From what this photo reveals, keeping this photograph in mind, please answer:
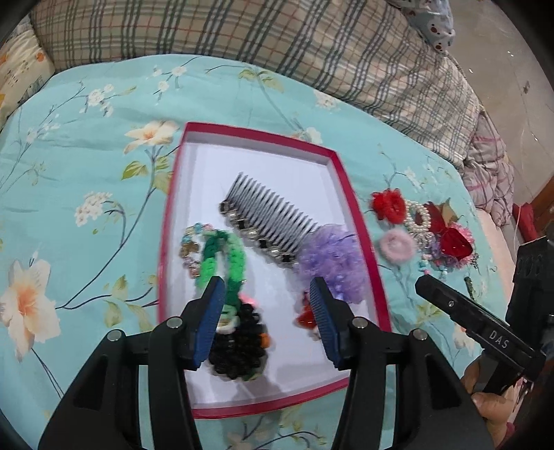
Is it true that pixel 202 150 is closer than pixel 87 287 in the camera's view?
No

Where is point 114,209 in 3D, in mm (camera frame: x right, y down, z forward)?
(-149, -16, 170)

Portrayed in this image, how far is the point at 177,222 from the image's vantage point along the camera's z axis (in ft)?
0.61

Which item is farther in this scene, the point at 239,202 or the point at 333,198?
the point at 333,198

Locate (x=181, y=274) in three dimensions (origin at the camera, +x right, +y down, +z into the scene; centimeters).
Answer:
(-7.1, 4.0, 16.6)

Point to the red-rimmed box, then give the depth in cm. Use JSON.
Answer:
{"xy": [350, 194], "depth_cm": 25.9}

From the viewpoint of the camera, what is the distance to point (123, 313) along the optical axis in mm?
134

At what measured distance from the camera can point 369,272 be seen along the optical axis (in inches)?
8.55

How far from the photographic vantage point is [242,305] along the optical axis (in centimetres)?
15.4

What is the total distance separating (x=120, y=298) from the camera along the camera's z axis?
13.9 centimetres

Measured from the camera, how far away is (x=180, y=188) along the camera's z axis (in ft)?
0.67

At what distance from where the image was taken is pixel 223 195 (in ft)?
0.72

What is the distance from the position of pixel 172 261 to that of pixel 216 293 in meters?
0.08

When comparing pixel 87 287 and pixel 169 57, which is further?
pixel 169 57

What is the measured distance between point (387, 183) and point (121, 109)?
42.4 centimetres

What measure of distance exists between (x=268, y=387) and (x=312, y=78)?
0.48 meters

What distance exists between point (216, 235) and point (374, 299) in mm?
179

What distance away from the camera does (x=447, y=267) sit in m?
0.25
